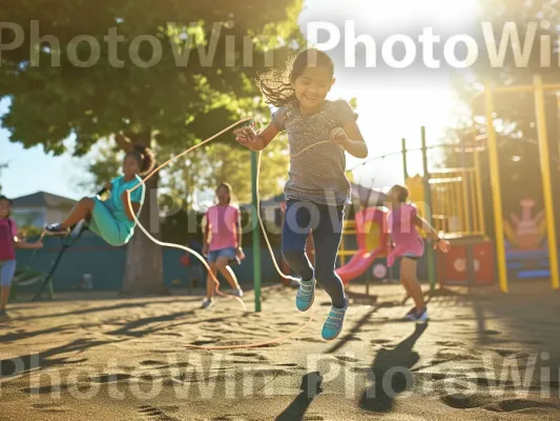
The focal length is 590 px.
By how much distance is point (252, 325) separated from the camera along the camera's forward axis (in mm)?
6389

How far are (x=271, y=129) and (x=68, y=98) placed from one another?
383 inches

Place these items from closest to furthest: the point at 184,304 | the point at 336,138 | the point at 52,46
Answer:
the point at 336,138 < the point at 184,304 < the point at 52,46

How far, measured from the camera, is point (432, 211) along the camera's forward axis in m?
11.1

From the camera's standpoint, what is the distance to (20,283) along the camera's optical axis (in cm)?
1285

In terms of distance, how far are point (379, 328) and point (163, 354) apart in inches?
97.6

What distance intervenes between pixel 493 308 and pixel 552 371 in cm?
407

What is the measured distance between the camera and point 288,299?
10796mm

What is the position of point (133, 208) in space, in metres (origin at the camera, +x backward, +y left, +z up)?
(-5.58, 1.38, 0.01)

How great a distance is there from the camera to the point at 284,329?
5.98m

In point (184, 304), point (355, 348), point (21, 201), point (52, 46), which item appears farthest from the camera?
point (21, 201)

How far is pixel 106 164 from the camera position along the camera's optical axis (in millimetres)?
33264

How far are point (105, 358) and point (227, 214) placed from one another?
4.10 m

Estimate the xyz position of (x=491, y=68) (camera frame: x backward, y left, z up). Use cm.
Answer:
(-3145, -1135, 760)

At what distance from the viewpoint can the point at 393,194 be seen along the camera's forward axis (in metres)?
6.81

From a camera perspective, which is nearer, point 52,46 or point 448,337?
point 448,337

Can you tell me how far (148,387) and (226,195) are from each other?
501 centimetres

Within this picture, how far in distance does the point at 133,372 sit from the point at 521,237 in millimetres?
13446

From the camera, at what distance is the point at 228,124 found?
50.9 feet

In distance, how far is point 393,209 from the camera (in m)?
6.85

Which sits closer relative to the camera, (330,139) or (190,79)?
(330,139)

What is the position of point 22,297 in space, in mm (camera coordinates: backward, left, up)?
(-15059, 6535, -2201)
